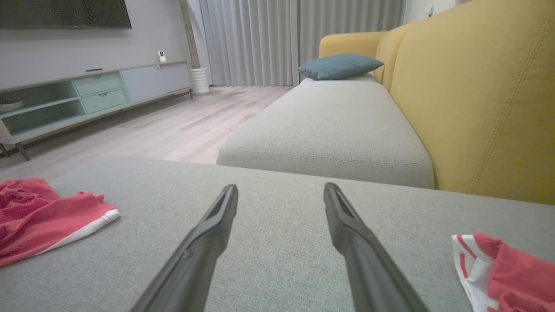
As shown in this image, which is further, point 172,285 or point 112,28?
point 112,28

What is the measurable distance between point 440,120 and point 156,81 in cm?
276.1

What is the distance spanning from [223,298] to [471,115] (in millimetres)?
502

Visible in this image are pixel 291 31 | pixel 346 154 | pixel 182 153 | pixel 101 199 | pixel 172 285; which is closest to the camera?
pixel 172 285

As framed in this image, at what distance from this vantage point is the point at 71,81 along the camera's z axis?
1.667 m

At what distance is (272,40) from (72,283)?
3840 mm

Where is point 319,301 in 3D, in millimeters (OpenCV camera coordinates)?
(33, 102, 168)

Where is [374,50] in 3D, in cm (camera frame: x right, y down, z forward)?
(103.8, -131.9, 225.2)

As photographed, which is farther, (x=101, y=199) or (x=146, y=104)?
(x=146, y=104)

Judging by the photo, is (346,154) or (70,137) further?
(70,137)

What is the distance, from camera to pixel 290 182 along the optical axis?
348mm

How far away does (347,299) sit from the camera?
168 millimetres

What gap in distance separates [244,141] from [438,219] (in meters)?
0.461

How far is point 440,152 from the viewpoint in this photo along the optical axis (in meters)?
0.488

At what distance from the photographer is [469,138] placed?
1.281 feet

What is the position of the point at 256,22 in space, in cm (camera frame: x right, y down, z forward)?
(-33.1, -234.4, 327.1)

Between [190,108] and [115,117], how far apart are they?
82.2cm

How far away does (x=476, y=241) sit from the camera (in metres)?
0.161

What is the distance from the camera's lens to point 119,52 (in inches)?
88.86

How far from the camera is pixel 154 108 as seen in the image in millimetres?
2665

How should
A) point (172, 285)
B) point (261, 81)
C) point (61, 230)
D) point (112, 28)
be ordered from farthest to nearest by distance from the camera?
point (261, 81), point (112, 28), point (61, 230), point (172, 285)

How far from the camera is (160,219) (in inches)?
10.61

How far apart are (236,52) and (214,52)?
42.5 centimetres
